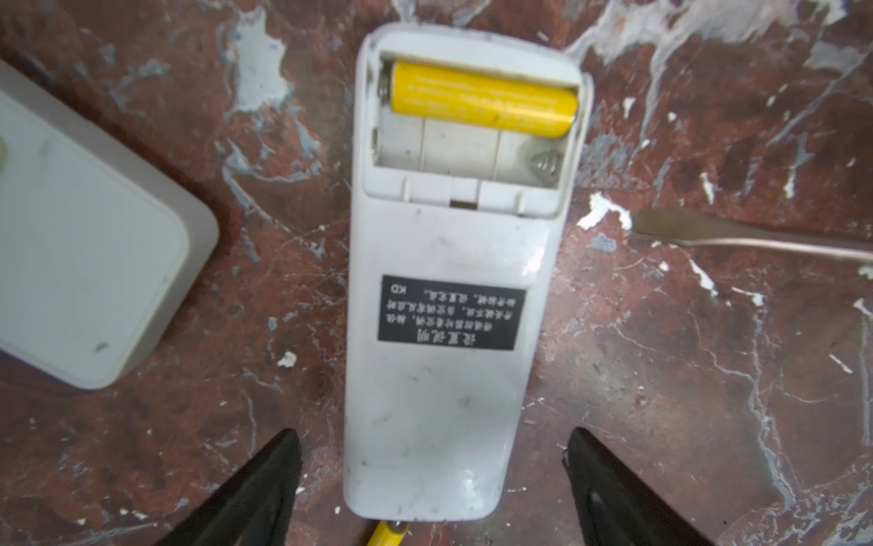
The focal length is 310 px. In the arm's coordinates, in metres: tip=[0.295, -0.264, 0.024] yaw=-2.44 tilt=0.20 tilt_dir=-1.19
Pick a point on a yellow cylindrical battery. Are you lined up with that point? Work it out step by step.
Yellow cylindrical battery: at (432, 92)
Where the gripper would land: (432, 449)
Offset right in the picture ≈ 0.001 m
Offset up in the picture ≈ 0.091 m
Picture right, in the arm's axes = (cos(yaw), sin(yaw)) = (cos(-2.44), sin(-2.44)) = (-0.764, -0.645)
Picture up, in the arm's axes = (-sin(yaw), cos(yaw)) = (0.645, -0.764)
Move = offset right × picture right + offset up × picture up = 0.001 × (-0.764, -0.645) + 0.091 × (0.645, -0.764) = (0.058, -0.070) m
New position = tip + move = (0.295, -0.264) + (0.058, -0.070) = (0.353, -0.334) m
Length of the move = √(0.058² + (-0.070)²) = 0.091 m
Lined up (within 0.02 m)? 0.091 ≥ 0.02, so no
